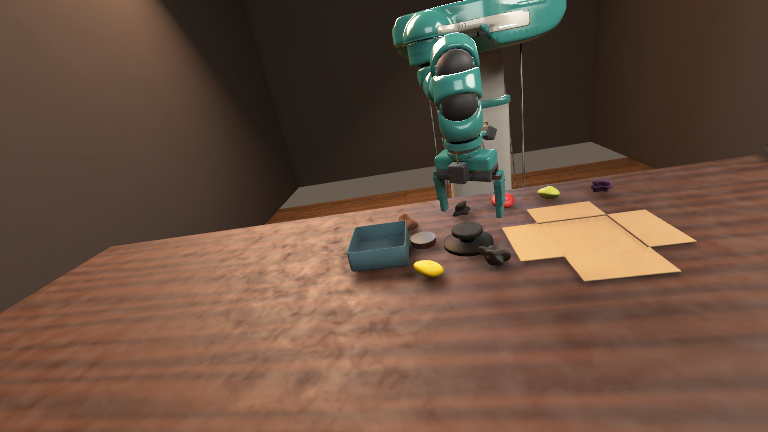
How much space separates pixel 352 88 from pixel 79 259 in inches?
121.93

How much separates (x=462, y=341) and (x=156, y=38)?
112.34 inches

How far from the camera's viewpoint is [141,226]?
1983 millimetres

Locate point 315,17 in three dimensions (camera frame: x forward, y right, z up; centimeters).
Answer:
(367.0, -75.3, 218.3)

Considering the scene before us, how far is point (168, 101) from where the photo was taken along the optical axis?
234.0cm

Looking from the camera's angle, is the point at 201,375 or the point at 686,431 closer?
the point at 686,431

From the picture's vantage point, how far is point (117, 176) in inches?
73.75

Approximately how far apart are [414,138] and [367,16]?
142.4 cm

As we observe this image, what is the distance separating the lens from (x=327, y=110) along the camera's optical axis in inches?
160.16

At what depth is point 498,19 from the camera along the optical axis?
107.9cm

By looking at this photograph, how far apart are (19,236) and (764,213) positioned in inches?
94.04

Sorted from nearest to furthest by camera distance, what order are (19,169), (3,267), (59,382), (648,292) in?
(648,292) → (59,382) → (3,267) → (19,169)

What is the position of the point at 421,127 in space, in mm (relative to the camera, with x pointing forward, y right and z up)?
(4071, 458, 1080)

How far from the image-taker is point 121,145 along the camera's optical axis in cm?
192.5

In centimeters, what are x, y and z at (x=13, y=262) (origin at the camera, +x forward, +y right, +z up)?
(136.1, -151.1, -19.0)

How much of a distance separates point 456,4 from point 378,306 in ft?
3.32

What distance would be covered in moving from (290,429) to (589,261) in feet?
1.84

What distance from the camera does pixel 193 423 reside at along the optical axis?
0.46 meters

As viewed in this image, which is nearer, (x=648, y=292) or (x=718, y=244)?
(x=648, y=292)

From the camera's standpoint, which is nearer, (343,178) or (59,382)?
(59,382)

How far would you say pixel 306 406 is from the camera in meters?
0.45

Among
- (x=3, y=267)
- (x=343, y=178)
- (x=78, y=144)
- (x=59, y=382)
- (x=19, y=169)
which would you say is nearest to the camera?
(x=59, y=382)

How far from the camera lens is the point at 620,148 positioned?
3426mm
